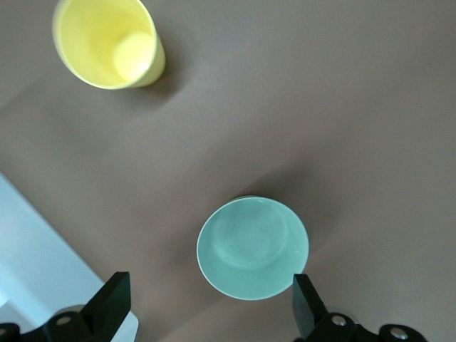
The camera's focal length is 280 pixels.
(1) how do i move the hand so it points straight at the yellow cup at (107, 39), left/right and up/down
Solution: 103 millimetres left / 178 millimetres up
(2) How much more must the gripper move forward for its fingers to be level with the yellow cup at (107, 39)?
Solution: 103 millimetres
